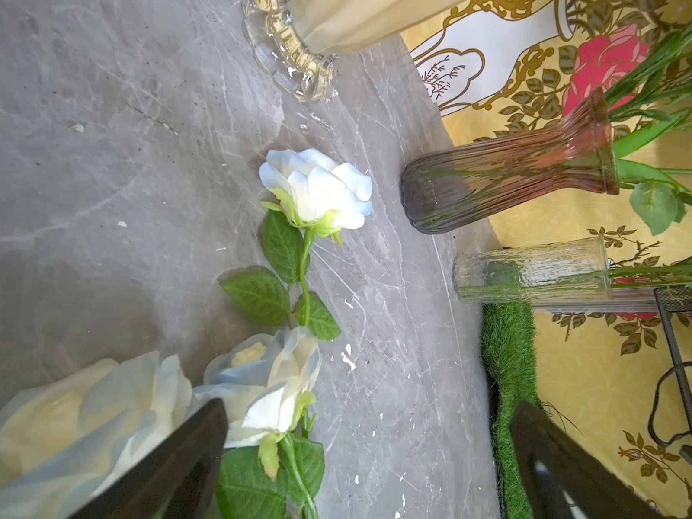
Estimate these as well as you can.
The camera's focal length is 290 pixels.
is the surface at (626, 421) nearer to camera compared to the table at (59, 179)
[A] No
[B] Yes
A
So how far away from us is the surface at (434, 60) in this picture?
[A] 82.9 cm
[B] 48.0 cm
B
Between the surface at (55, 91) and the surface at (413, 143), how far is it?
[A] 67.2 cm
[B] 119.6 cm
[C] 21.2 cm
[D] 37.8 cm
D
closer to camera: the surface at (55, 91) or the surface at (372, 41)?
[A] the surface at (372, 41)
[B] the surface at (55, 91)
B
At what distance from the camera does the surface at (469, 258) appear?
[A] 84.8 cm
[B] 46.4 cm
B
